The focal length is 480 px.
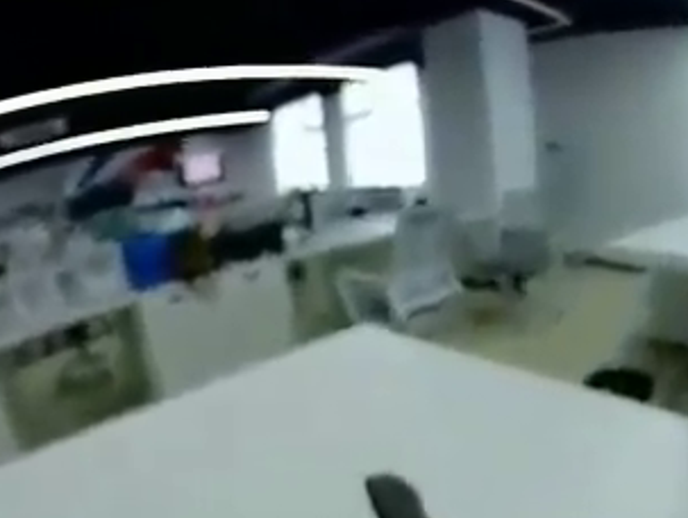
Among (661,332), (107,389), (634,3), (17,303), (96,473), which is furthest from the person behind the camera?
(634,3)

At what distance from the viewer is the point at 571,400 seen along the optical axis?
678mm

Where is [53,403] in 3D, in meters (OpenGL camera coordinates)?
(-2.106, -0.897, -2.877)

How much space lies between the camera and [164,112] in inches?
220.45

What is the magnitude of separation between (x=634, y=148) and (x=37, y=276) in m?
4.628

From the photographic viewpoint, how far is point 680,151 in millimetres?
3523

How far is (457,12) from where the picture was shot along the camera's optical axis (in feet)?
12.830

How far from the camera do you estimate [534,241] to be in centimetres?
327.0

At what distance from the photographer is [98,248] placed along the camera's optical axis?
6.831ft

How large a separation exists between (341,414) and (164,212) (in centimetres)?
546.6

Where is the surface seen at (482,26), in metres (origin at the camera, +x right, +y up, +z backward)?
(1.124, 2.104, -3.793)

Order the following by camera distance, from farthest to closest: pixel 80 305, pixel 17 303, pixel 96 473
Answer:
1. pixel 80 305
2. pixel 17 303
3. pixel 96 473

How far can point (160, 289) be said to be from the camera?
2.107 metres

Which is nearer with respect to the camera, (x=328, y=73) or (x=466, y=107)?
(x=466, y=107)

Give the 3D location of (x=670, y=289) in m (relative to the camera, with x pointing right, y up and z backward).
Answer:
(1.908, -0.104, -2.372)

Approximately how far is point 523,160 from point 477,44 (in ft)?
3.783

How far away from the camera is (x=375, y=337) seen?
43.00 inches

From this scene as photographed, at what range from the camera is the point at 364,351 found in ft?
3.361

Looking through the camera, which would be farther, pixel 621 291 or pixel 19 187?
pixel 19 187

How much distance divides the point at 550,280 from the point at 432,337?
1.679 metres

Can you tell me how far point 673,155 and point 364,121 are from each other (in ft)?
11.956

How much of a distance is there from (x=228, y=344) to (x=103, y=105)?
4402 mm

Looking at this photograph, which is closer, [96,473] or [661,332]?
[96,473]
